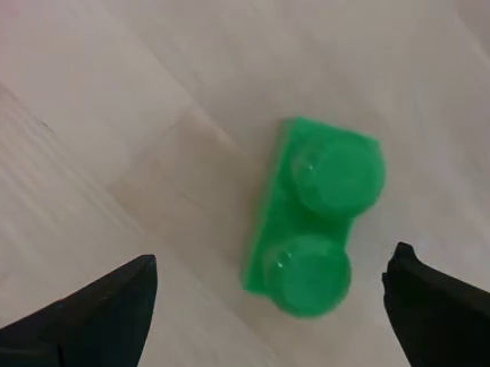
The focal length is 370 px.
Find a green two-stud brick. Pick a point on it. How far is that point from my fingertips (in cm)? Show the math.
Where the fingertips would meet: pixel (266, 268), depth ≈ 10.9 cm
Green two-stud brick: pixel (313, 218), depth ≈ 11.5 cm
Ahead = object depth − fingertip depth = 11.5 − 10.9 = 0.6 cm
Right of the fingertips ≈ 1.6 cm
Down from the fingertips ≈ -1.5 cm
Straight-line distance = √(ahead² + right² + down²) = √(0.6² + 1.6² + (-1.5)²) = 2.3 cm
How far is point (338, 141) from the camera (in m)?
0.105
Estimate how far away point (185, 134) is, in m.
0.138
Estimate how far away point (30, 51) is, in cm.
13.0
